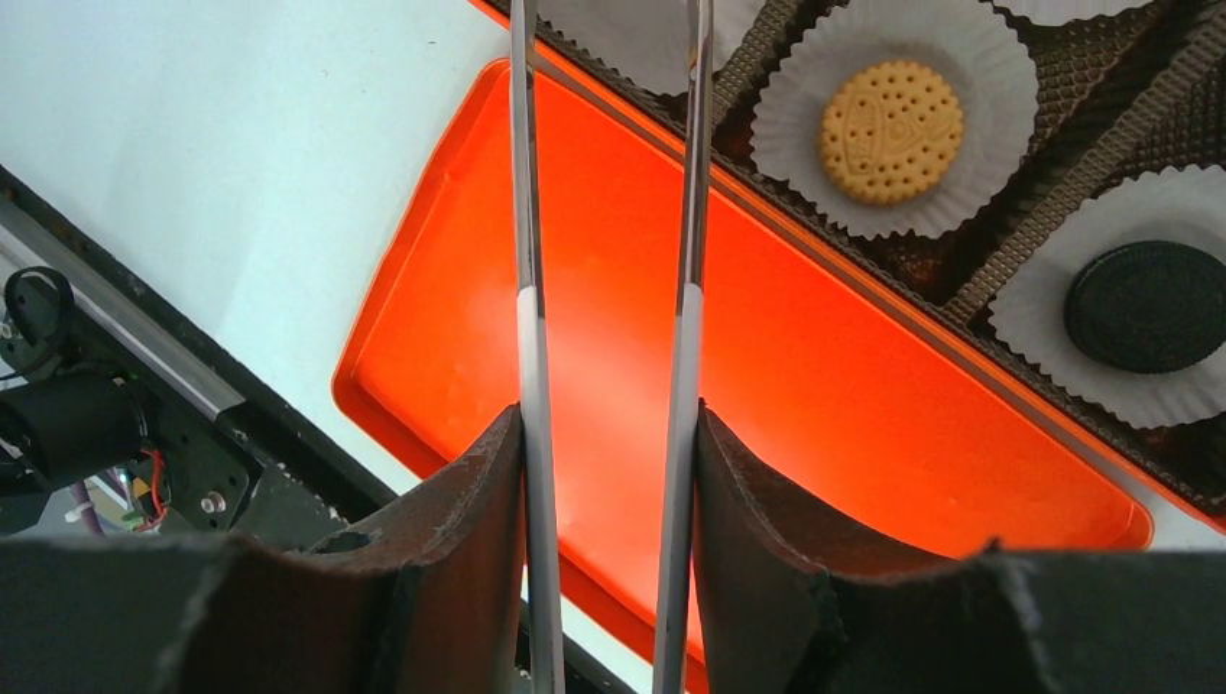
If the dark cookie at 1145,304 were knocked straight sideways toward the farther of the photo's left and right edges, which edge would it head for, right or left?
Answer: left
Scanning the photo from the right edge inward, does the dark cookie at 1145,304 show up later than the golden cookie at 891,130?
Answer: no
